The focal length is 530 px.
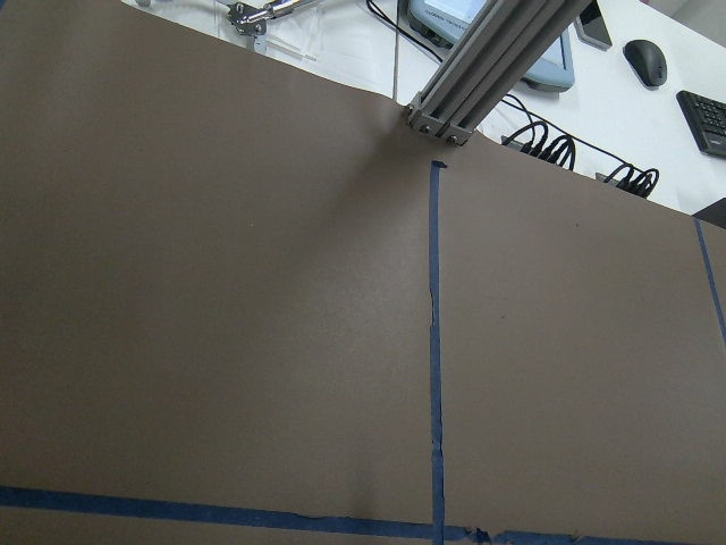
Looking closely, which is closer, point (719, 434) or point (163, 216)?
point (163, 216)

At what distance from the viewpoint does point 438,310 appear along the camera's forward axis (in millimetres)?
470

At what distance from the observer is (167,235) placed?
1.300ft

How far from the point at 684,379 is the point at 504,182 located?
0.287 metres

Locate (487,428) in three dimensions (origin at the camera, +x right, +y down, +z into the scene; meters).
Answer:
(0.103, 0.128, 0.441)

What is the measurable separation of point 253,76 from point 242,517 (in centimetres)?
37.3

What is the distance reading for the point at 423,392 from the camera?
0.431m

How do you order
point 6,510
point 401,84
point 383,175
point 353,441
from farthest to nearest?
point 401,84
point 383,175
point 353,441
point 6,510

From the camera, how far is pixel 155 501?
32.4cm

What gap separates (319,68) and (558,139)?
32.5 centimetres

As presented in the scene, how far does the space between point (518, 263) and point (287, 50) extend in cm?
38.2

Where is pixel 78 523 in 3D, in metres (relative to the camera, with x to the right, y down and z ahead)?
(-0.165, 0.144, 0.304)

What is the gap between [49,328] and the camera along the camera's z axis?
0.339 meters

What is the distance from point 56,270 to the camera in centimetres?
35.5

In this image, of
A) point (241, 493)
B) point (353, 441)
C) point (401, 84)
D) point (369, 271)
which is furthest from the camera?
point (401, 84)

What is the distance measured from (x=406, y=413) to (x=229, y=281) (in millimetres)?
172

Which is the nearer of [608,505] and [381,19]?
[608,505]

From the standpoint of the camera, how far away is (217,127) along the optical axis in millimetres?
452

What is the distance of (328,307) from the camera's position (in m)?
0.427

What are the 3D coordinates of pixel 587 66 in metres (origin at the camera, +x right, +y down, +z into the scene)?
(0.401, -0.375, 0.944)

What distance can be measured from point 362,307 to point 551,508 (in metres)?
0.228

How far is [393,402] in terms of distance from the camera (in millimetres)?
416

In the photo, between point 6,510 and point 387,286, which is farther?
point 387,286
